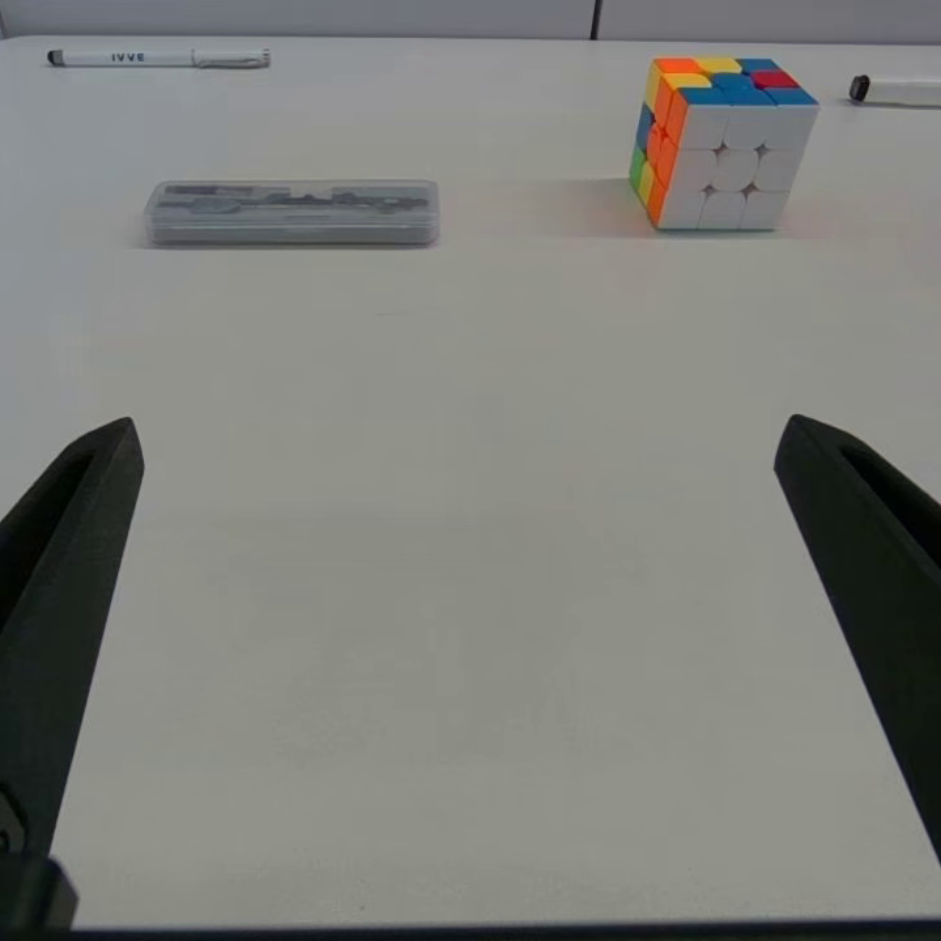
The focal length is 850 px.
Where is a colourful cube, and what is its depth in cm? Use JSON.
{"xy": [728, 115], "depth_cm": 33.7}
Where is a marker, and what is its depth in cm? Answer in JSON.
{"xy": [920, 93], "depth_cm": 48.7}
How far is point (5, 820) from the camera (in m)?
0.074
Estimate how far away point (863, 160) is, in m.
0.432
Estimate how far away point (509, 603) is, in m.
0.220
